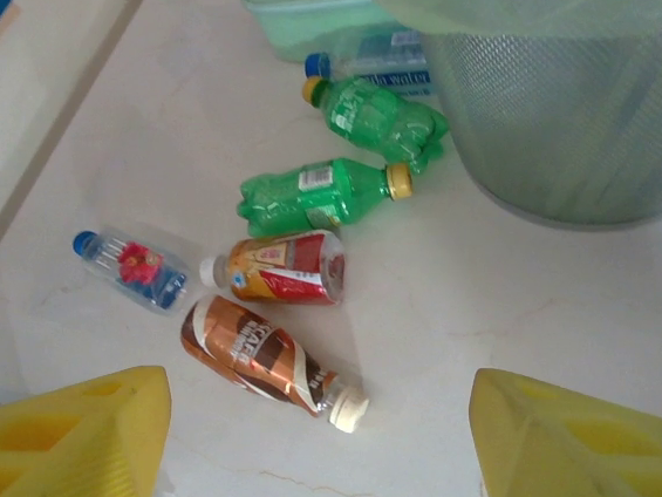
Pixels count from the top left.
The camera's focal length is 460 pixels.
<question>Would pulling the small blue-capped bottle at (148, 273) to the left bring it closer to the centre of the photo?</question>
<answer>No.</answer>
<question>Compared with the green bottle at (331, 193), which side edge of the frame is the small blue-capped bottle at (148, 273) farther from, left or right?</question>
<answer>Right.</answer>
